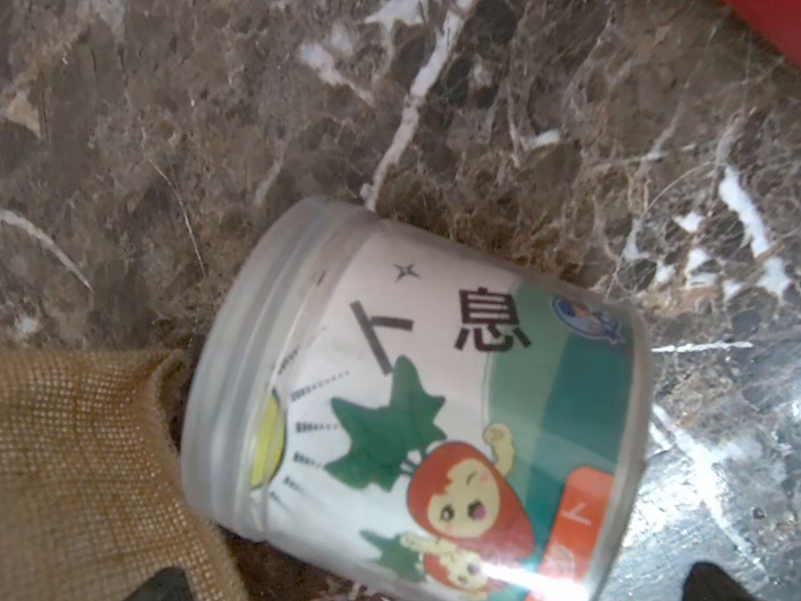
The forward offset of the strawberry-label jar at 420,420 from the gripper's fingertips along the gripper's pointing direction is 1.5 cm.
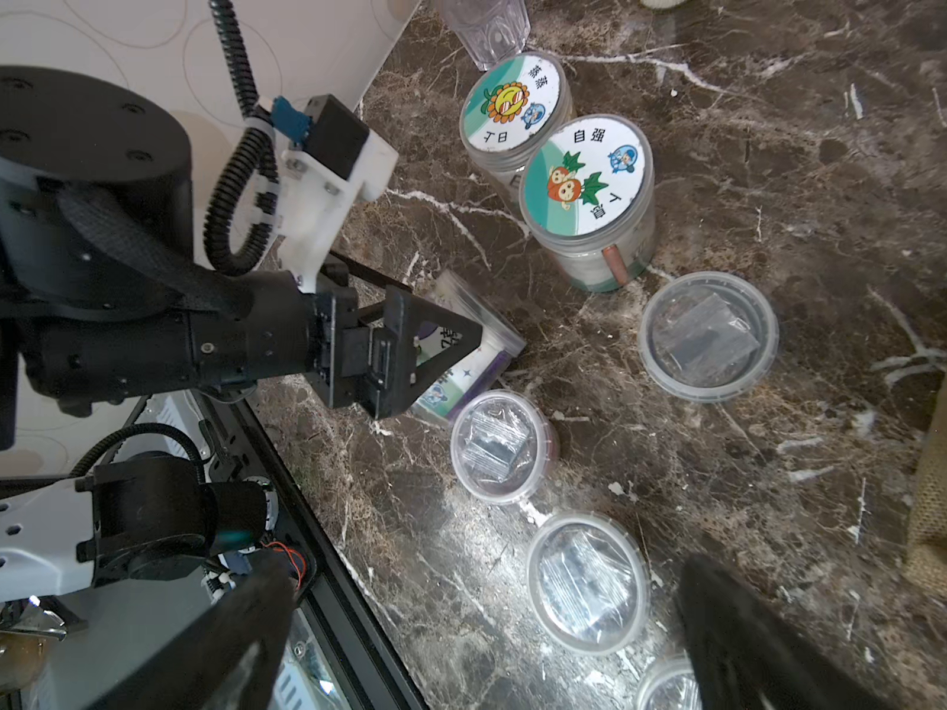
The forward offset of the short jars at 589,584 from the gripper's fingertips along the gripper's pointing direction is 8.3 cm.
